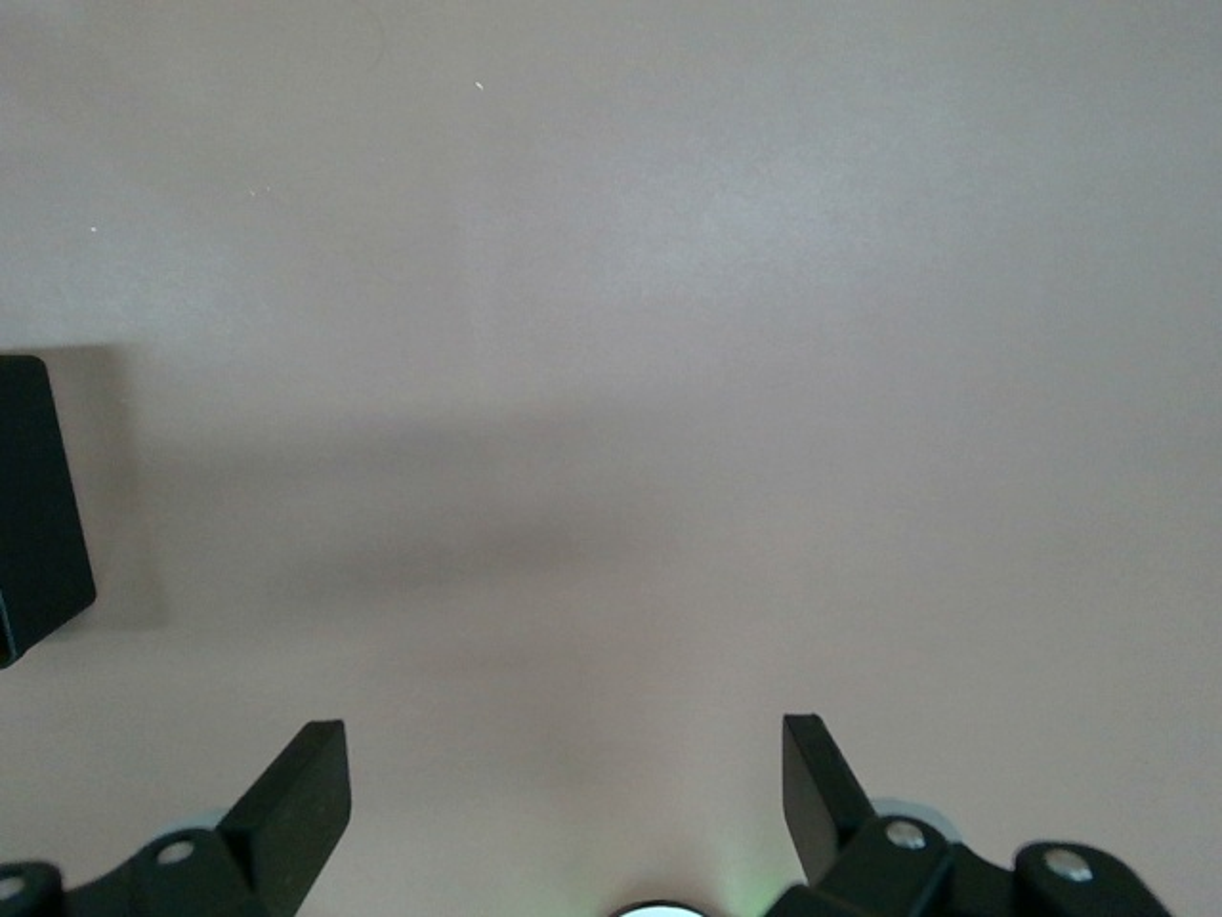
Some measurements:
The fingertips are 18.2 in off the table.
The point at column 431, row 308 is 0.0 in above the table.
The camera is 24.0 in above the table.
